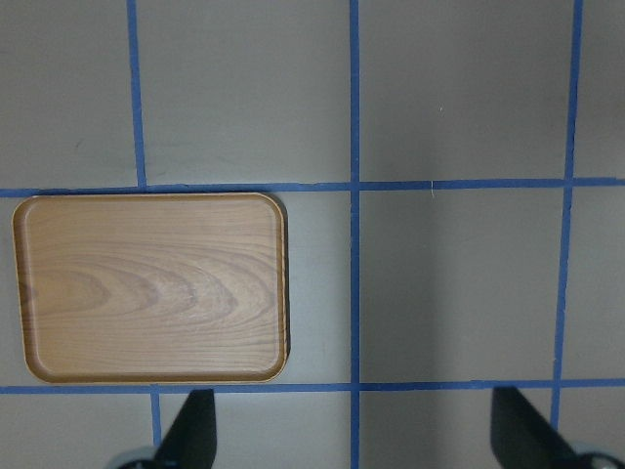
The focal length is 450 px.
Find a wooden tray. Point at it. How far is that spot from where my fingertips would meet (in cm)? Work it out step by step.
Where the fingertips would meet: at (350, 398), depth ≈ 16.0 cm
Wooden tray: at (151, 287), depth ≈ 52.8 cm
Forward = object depth - fingertip depth = 52.8 - 16.0 = 36.8 cm
Right of the fingertips ≈ -20.5 cm
Down from the fingertips ≈ 0.5 cm
Straight-line distance = √(forward² + right² + down²) = √(36.8² + (-20.5)² + 0.5²) = 42.1 cm
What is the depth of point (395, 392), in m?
0.543
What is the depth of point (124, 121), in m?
0.506
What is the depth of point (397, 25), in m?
0.491
